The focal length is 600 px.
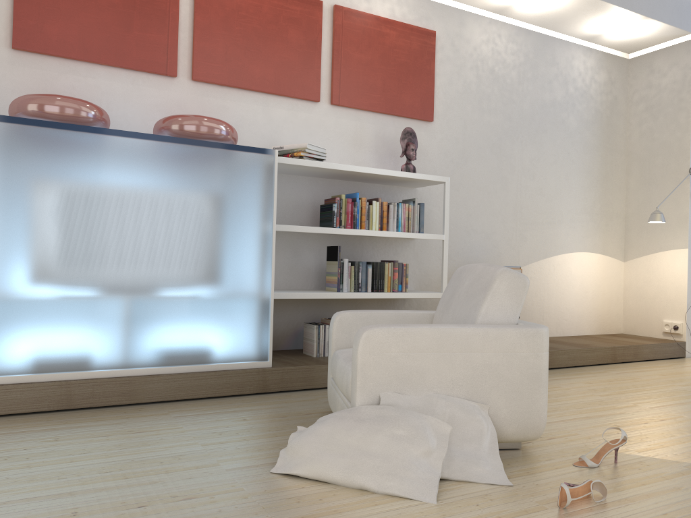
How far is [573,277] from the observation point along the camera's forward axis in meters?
6.17

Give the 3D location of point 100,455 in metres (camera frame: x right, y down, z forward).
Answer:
(-1.03, 0.83, 2.52)

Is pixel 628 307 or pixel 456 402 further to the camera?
pixel 628 307

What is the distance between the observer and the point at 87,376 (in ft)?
10.8

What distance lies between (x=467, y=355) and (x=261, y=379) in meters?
1.60

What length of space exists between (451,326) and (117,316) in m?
1.90

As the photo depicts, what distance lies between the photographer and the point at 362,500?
6.95 ft

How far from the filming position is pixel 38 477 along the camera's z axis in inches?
88.9

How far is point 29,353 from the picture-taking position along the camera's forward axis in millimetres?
3161

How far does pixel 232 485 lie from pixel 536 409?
1.36m

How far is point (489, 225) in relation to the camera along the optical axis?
5612 mm

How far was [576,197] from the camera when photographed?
619 cm

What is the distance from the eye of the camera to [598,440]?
2.97 metres

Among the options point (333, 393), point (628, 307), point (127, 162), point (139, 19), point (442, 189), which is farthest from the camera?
point (628, 307)

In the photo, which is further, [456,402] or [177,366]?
[177,366]

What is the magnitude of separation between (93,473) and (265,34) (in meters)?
3.33

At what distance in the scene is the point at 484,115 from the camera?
5570 millimetres

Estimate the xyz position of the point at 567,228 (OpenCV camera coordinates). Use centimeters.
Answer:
(228, -31, 613)

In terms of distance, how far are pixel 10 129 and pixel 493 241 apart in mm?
4060

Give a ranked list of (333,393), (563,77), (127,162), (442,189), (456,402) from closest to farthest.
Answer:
(456,402)
(333,393)
(127,162)
(442,189)
(563,77)

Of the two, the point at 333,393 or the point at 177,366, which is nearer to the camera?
the point at 333,393

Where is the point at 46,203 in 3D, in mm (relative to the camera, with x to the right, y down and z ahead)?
(-1595, -297, 3196)

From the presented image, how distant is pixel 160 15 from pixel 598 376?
425 centimetres
